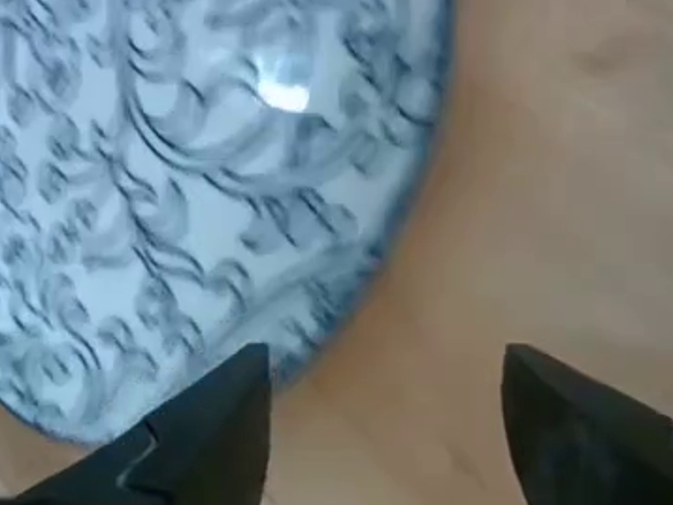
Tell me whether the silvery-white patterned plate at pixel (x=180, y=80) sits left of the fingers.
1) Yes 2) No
1) Yes
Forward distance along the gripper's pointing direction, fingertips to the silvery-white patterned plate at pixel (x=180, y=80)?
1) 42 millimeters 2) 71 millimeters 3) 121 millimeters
2) 71 millimeters
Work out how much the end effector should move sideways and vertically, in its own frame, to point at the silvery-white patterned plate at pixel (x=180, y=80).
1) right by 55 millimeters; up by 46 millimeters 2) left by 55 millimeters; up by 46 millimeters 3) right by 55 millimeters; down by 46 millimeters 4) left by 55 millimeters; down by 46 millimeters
2) left by 55 millimeters; up by 46 millimeters
